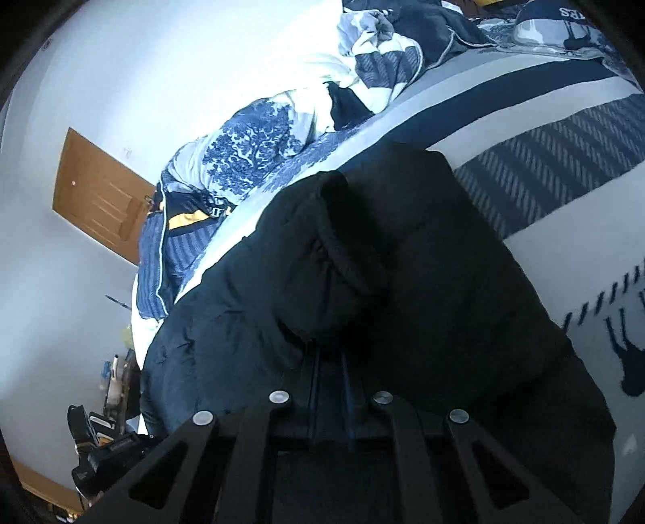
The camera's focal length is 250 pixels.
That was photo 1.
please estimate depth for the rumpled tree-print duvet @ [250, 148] 53.4 cm
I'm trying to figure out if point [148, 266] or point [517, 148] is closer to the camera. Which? Point [517, 148]
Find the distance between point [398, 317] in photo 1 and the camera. 11.7 cm
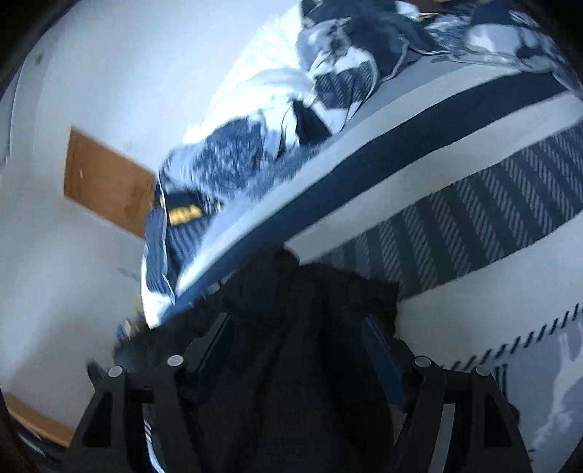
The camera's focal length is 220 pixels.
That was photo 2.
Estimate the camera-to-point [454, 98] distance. 21.0 cm
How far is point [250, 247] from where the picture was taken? 46.7 cm
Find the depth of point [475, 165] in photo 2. 17.0 cm
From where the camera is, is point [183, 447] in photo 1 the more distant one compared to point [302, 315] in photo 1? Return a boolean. False
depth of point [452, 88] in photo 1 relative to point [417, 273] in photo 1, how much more 14.0 cm
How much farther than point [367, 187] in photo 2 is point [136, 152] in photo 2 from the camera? 117.2 cm
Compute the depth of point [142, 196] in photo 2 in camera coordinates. 182.7 cm
